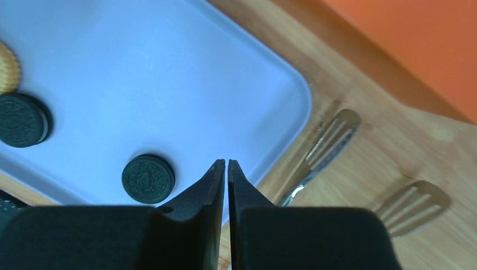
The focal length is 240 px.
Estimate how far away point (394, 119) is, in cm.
20.7
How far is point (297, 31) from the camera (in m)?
0.189
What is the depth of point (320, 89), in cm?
20.1
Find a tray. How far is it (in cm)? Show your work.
Position in the image: (156, 81)
Endpoints: (44, 102), (311, 102)
Apparent size = 311 - 44 = 267 px
True size ≈ 22.7 cm
Distance = focal length · true size / apparent size = 240 · 22.7 / 267 = 20.4 cm
